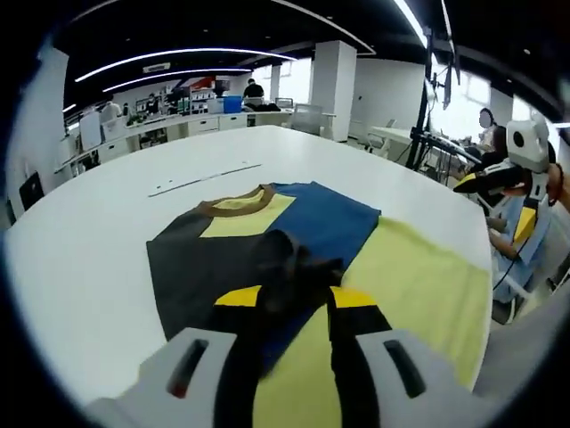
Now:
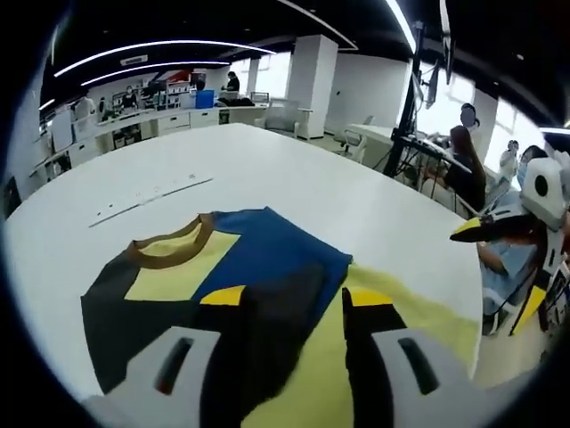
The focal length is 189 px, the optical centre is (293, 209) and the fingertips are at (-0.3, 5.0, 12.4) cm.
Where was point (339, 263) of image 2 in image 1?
[372, 215]
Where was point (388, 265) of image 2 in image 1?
[409, 221]
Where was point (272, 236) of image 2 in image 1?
[321, 198]
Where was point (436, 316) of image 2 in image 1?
[450, 261]
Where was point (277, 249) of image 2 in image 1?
[325, 206]
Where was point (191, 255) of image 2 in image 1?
[258, 208]
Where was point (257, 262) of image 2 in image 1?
[311, 213]
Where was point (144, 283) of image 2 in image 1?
[218, 226]
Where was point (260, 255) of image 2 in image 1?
[313, 209]
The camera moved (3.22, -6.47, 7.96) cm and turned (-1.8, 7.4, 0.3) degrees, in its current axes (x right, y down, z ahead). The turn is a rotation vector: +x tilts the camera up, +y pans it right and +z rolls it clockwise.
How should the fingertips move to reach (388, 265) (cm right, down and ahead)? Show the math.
In image 1: (409, 221)
Lens distortion: too large to triangulate
Depth ≈ 23.1 cm
Right of the camera ≈ 13.3 cm
Down from the camera ≈ 7.7 cm
Offset = (right, down, depth) - fingertips = (13.3, 7.7, 23.1) - (-0.3, 5.0, 12.4) = (13.6, 2.7, 10.7) cm
Would closing now pinch that exact spot? no
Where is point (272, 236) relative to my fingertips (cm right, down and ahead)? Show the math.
In image 1: (321, 198)
Lens distortion: small
Without the rotation = (321, 198) rotated by (1.8, -7.4, -0.3) degrees = (296, 192)
Shift in y = 192 - 236 = -44 px
Pixels from centre = 192 - 209 = -17 px
Depth = (focal length × move down - pixels from centre × move ahead) / shift = (189 × (-6.47) - (-17) × 7.96) / (-44) = (-1222.83 - (-135.32)) / (-44) = -1087.51 / (-44) = 24.7 cm
Right of the camera = (x - centre x) × depth / focal length = (272 - 293) × 24.7 / 189 = -2.7 cm
Down from the camera = (y - centre y) × depth / focal length = (236 - 209) × 24.7 / 189 = 3.5 cm
Offset = (right, down, depth) - fingertips = (-2.7, 3.5, 24.7) - (-0.3, 5.0, 12.4) = (-2.4, -1.5, 12.3) cm
Would closing now pinch that exact spot? no
